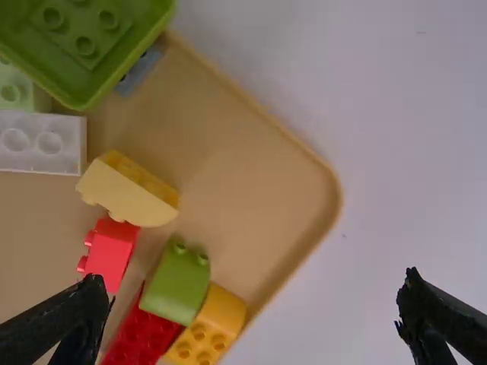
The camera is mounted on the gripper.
Query: Splitting the image with a vertical line between the dark red block seen at x=141, y=335 and the white block seen at x=41, y=144, is the white block seen at x=41, y=144 in the left or right part?
Result: left
Query: After a left-right flip of the image, is the orange block seen at x=209, y=327 to the left or right of the pale yellow sloped block seen at x=129, y=189?
Result: left
Query: Once the picture is given a quarter turn to the right, is the white block seen at x=41, y=144 positioned lower or higher than the green curved block seen at x=176, y=285?
Result: higher
Query: After releasing the pale yellow sloped block seen at x=129, y=189, which way in the camera image should the wrist move to get to the orange block seen at x=209, y=327, right or left?
Result: right
